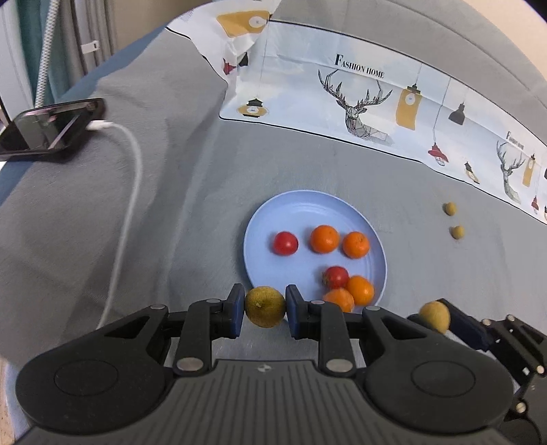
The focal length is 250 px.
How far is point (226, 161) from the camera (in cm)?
40.2
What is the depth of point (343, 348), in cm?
6.7
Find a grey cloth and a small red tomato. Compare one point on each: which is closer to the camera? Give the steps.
Grey cloth: pixel (209, 169), depth ≈ 38.7 cm
Small red tomato: pixel (285, 243), depth ≈ 31.1 cm
Depths: 31.1 < 38.7
Closer: small red tomato
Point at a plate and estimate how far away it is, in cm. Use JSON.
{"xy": [297, 212], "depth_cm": 35.6}
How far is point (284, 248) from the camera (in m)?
0.31
